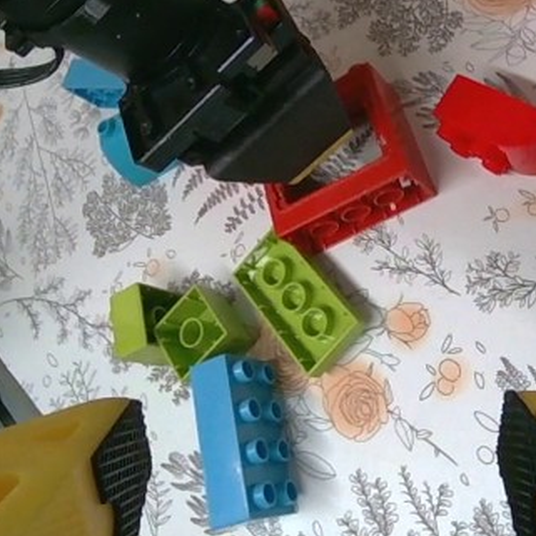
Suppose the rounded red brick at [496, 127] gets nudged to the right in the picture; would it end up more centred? No
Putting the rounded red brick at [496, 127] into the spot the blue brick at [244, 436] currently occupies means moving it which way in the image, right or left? Left
